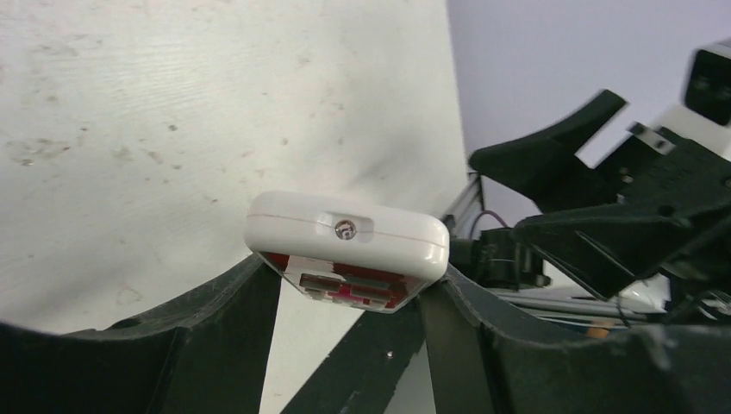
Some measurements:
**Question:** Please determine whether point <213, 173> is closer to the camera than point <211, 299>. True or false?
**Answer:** false

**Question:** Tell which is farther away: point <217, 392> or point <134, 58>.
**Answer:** point <134, 58>

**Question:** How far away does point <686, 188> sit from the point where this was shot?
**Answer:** 0.209 m

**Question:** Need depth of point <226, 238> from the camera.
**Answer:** 0.247 m

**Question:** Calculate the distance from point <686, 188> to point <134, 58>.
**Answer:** 0.313 m

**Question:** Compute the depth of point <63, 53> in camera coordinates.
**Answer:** 0.169 m

